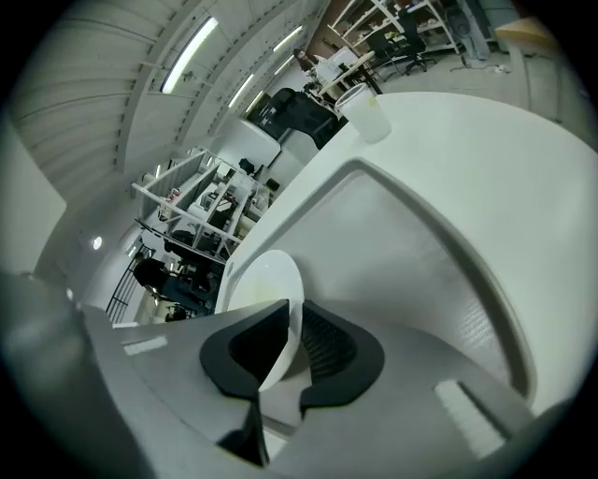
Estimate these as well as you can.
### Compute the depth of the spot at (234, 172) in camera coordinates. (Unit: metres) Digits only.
2.224

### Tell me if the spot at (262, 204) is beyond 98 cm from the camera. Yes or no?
yes

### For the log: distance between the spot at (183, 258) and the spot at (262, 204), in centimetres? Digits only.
143.4

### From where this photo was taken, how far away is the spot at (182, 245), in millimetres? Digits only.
1373

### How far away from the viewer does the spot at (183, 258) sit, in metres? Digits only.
1.587

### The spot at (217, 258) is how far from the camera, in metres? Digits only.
1.599

